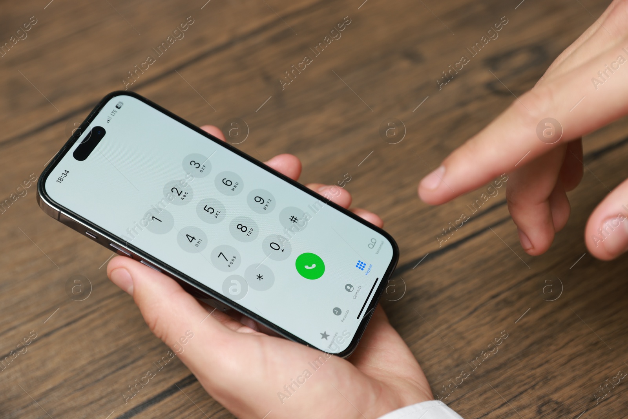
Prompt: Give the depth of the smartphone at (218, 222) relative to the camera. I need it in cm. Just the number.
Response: 26

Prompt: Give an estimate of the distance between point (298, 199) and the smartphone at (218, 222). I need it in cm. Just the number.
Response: 3

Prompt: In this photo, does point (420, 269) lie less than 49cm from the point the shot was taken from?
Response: Yep

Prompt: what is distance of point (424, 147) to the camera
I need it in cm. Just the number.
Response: 31

